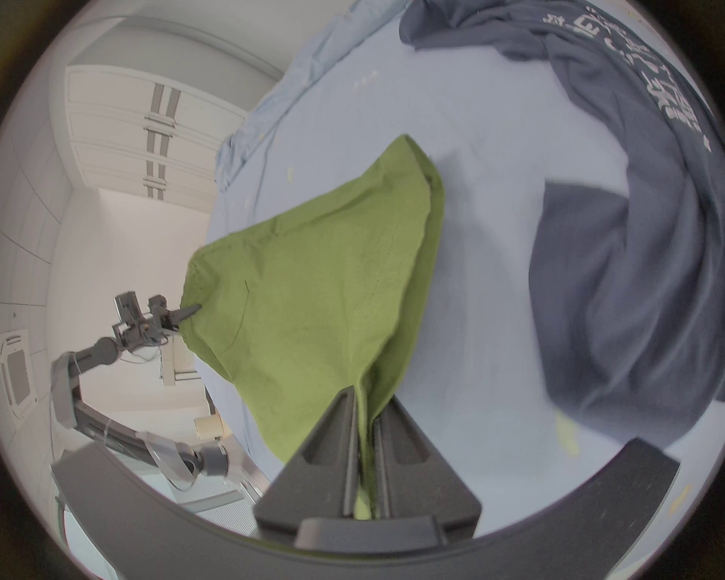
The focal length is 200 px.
- In this picture, how far from the camera is the spot at (x=301, y=338) (millimetres)?
- 187 millimeters
- Check whether the distance from the camera to the spot at (x=332, y=162) exceeds 300 millimeters.
- no
- Okay, how far behind the spot at (x=321, y=191) does the spot at (x=250, y=139) sit (millimetres)?
- 308 millimeters
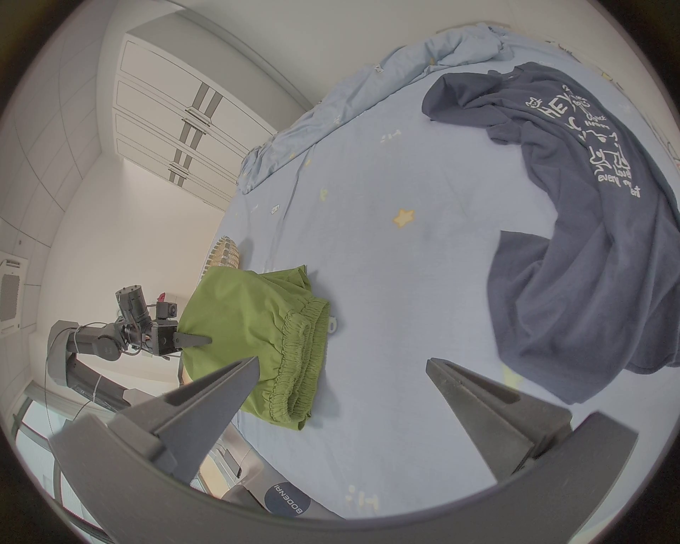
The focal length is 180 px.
- In this picture, how far from the camera is the spot at (x=265, y=293) (millimetres)?
- 251 millimeters
- Check whether the distance from the camera to the spot at (x=231, y=356) exceeds 150 millimeters.
- yes
- Okay, how far behind the spot at (x=424, y=358) does the spot at (x=288, y=333) sit (millimetres)?
- 49 millimeters
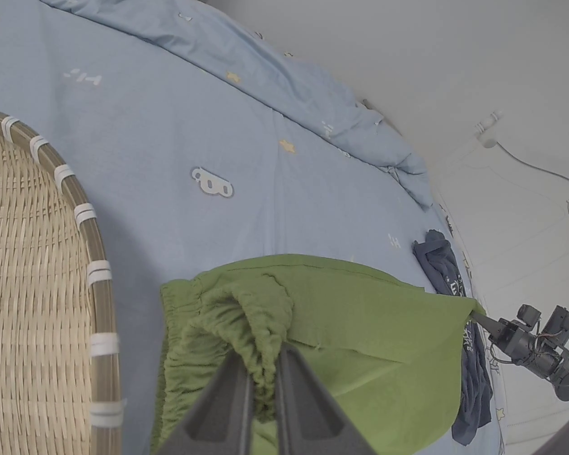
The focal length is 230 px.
- In this picture, how far from the camera is the spot at (x=123, y=294) (millimetres)?
- 143 millimeters
- Check whether the distance from the camera to the spot at (x=188, y=220) exceeds 500 millimeters.
- no
- Okay, how far behind the spot at (x=474, y=169) does the spot at (x=450, y=118) sit (millimetres)?
- 216 millimeters
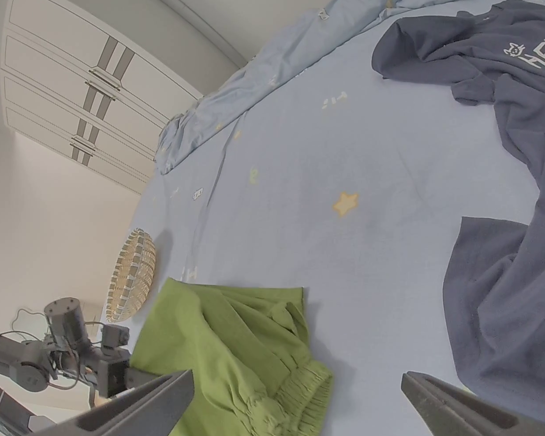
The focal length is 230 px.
- In this picture, how far from the camera is the spot at (x=455, y=292) (millimetres)?
- 135 millimeters
- Check whether the distance from the camera to the spot at (x=419, y=86) exceeds 120 millimeters.
- yes
